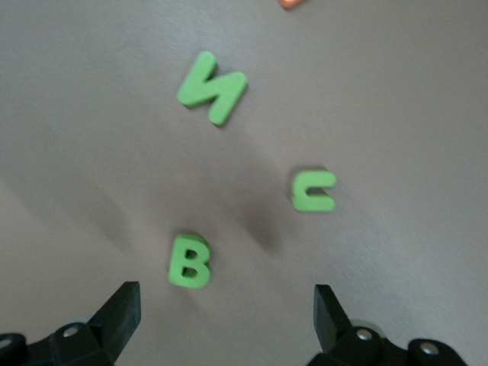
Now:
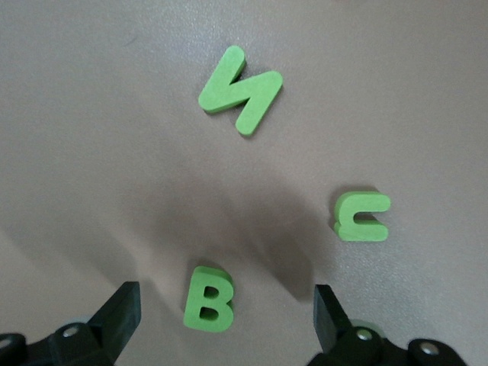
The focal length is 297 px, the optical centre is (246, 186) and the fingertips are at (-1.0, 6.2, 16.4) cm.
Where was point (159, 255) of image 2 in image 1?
[148, 223]
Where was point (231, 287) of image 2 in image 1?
[207, 250]
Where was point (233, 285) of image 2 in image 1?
[209, 248]
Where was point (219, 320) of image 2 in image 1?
[198, 278]
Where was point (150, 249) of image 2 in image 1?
[140, 218]
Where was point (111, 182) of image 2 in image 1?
[107, 164]
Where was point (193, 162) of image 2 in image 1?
[175, 147]
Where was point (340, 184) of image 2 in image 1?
[296, 163]
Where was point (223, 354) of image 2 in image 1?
[202, 308]
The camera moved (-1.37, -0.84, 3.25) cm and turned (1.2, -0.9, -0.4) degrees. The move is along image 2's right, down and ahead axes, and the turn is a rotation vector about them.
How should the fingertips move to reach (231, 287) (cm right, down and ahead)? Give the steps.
Match in image 1: (207, 250)
Lens distortion: small
Corrected for the turn = (207, 250) rotated by (-1.2, 0.9, 0.4) degrees = (211, 256)
Shift in y = 256 - 287 = -31 px
Pixels from centre = 256 - 186 = 70 px
Depth = (focal length × move down - pixels from centre × move ahead) / shift = (297 × (-0.84) - 70 × 3.25) / (-31) = (-249.48 - 227.5) / (-31) = -476.98 / (-31) = 15.4 cm
Right of the camera = (x - centre x) × depth / focal length = (231 - 246) × 15.4 / 297 = -0.8 cm
Down from the camera = (y - centre y) × depth / focal length = (287 - 186) × 15.4 / 297 = 5.2 cm
Offset = (right, down, depth) - fingertips = (-0.8, 5.2, 15.4) - (-1.0, 6.2, 16.4) = (0.2, -1.0, -1.0) cm
If I closed now, would that point be between the fingertips? maybe
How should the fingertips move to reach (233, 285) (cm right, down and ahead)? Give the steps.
Match in image 1: (209, 248)
Lens distortion: small
Corrected for the turn = (209, 248) rotated by (-1.2, 0.9, 0.4) degrees = (213, 254)
Shift in y = 254 - 285 = -31 px
Pixels from centre = 254 - 186 = 68 px
Depth = (focal length × move down - pixels from centre × move ahead) / shift = (297 × (-0.84) - 68 × 3.25) / (-31) = (-249.48 - 221) / (-31) = -470.48 / (-31) = 15.2 cm
Right of the camera = (x - centre x) × depth / focal length = (233 - 246) × 15.2 / 297 = -0.7 cm
Down from the camera = (y - centre y) × depth / focal length = (285 - 186) × 15.2 / 297 = 5.1 cm
Offset = (right, down, depth) - fingertips = (-0.7, 5.1, 15.2) - (-1.0, 6.2, 16.4) = (0.3, -1.1, -1.2) cm
If I closed now, would that point be between the fingertips? maybe
